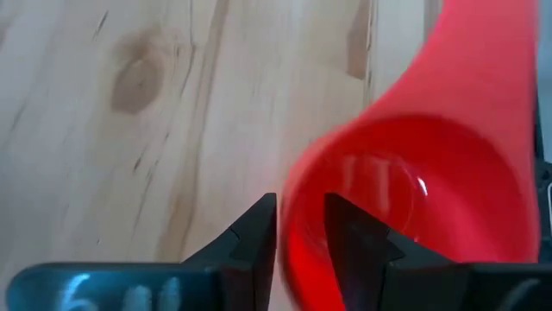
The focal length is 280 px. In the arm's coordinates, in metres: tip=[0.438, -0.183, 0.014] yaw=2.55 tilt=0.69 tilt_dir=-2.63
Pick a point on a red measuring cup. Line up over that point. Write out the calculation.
Red measuring cup: pixel (426, 161)
Where the gripper would land: (290, 209)
Gap right in the picture ≈ 0.067 m
Gap up in the picture ≈ 0.024 m
Picture right, in the arm's axes = (cos(yaw), sin(yaw)) = (cos(2.55), sin(2.55)) = (-0.830, 0.558)
Picture up, in the arm's axes = (-sin(yaw), cos(yaw)) = (-0.558, -0.830)
Move = gap right · picture right + gap up · picture up = 0.067 · (-0.830, 0.558) + 0.024 · (-0.558, -0.830) = (-0.069, 0.017) m
Target = tip + move = (0.438, -0.183) + (-0.069, 0.017) = (0.369, -0.166) m
Distance to move = √((-0.069)² + 0.017²) = 0.071 m
Already lined up (within 0.02 m)? 0.071 ≥ 0.02, so no
